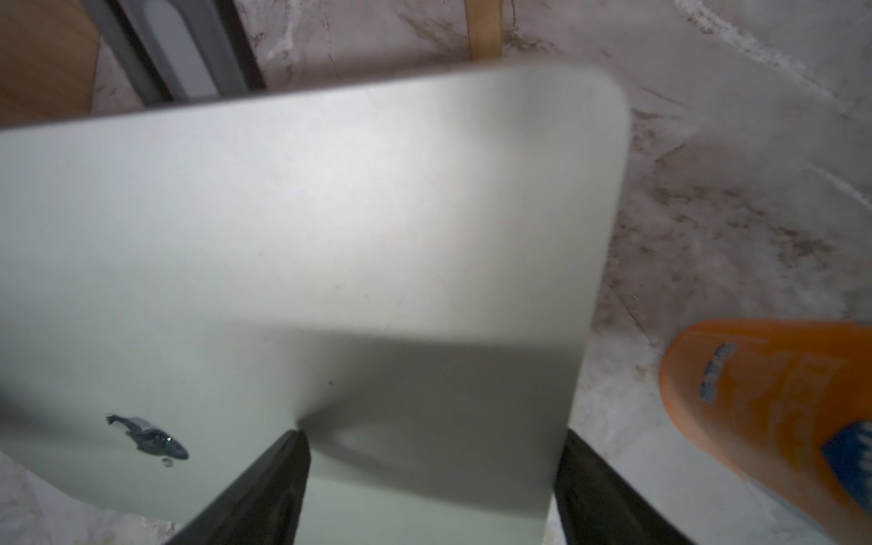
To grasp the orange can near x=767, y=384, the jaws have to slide right.
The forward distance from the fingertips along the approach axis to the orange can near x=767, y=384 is 0.5 inches.
